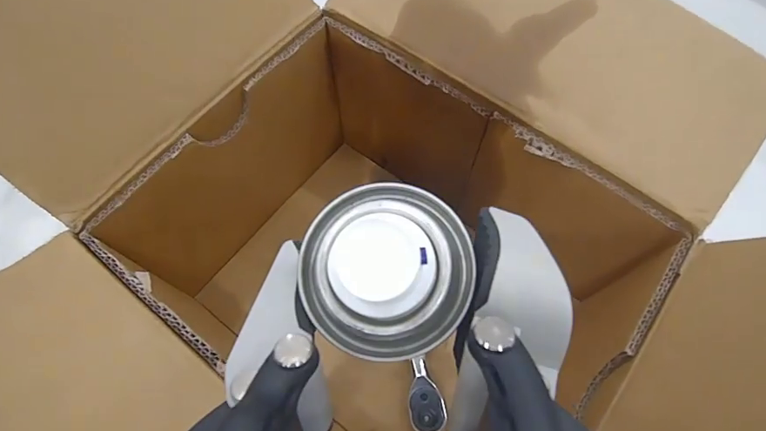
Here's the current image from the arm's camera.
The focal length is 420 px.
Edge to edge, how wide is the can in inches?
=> 1.6 inches or so.
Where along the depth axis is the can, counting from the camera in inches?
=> 3.5 inches.
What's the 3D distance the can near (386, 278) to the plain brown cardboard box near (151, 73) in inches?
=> ~9.9 inches
